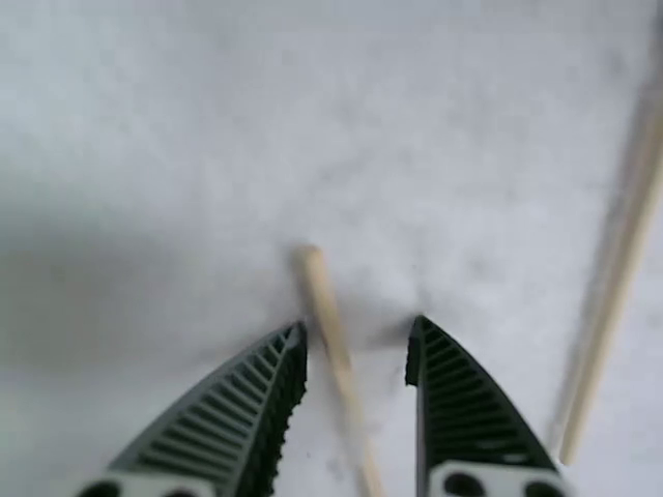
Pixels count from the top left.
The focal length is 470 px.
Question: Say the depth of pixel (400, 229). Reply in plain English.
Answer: Pixel (400, 229) lies at roughly 4.9 in from the camera.

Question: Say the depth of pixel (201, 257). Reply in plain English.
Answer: Pixel (201, 257) lies at roughly 4.8 in from the camera.

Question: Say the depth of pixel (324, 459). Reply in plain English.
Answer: Pixel (324, 459) lies at roughly 6.6 in from the camera.

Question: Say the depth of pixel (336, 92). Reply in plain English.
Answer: Pixel (336, 92) lies at roughly 4.1 in from the camera.

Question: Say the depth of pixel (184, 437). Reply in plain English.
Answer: Pixel (184, 437) lies at roughly 3.5 in from the camera.

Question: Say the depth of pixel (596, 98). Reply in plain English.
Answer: Pixel (596, 98) lies at roughly 4.3 in from the camera.

